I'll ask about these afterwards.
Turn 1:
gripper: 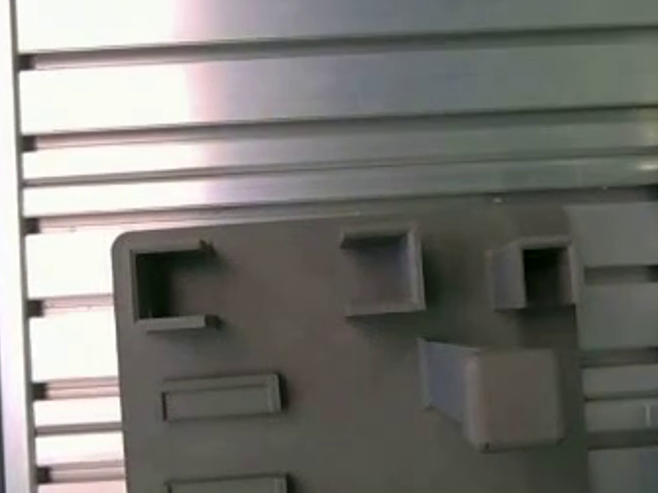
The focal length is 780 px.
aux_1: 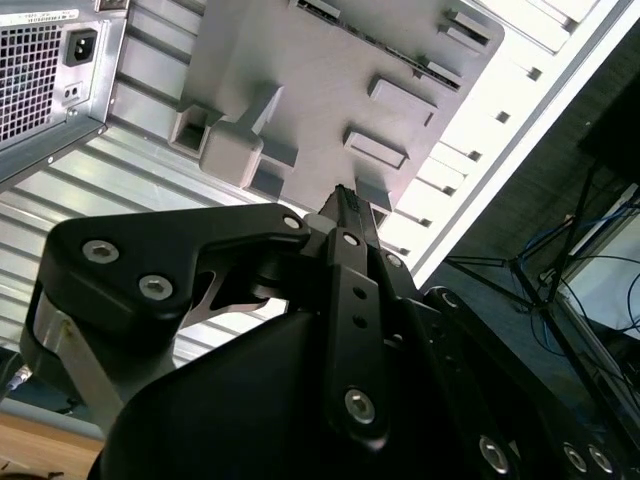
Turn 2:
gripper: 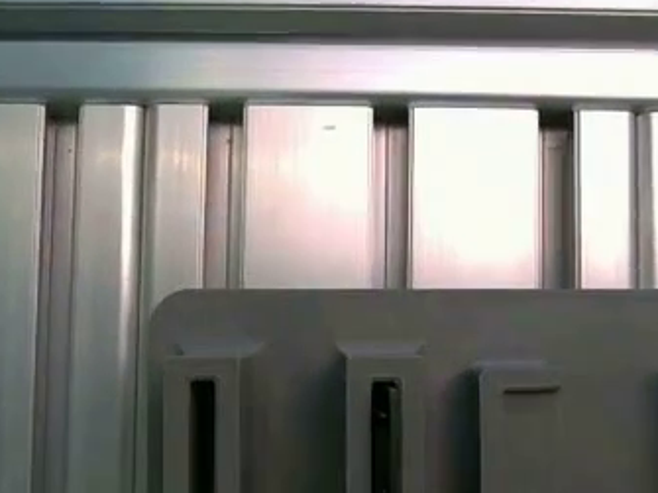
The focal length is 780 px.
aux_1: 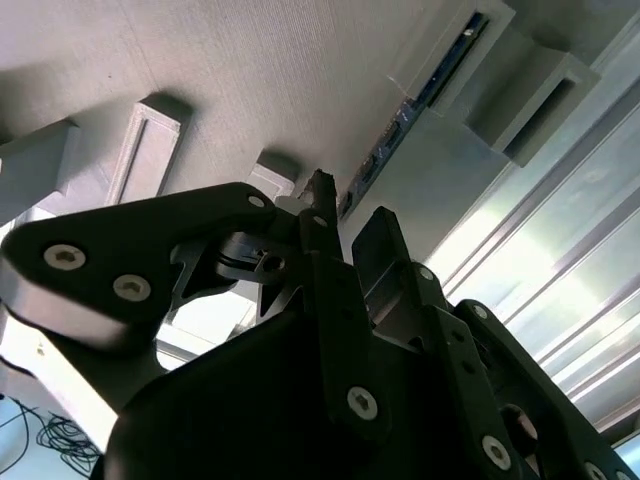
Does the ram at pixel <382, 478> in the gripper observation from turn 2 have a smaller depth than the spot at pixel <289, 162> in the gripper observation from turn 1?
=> Yep.
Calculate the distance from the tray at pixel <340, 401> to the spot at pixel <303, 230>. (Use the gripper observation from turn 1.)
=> 82 mm.
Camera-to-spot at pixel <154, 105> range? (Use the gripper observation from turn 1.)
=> 379 mm.
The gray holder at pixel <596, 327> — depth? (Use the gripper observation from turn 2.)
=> 176 mm.
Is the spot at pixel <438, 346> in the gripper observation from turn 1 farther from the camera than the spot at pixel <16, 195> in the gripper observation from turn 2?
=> Yep.
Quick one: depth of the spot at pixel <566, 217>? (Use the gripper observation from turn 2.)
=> 188 mm.
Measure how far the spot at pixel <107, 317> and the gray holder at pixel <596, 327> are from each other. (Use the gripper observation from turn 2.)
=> 113 mm.
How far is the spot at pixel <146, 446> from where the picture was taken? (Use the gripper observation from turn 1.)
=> 356 mm.
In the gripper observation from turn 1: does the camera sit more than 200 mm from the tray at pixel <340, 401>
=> Yep.
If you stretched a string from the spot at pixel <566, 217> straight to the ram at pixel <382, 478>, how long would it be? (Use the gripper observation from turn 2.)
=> 78 mm.
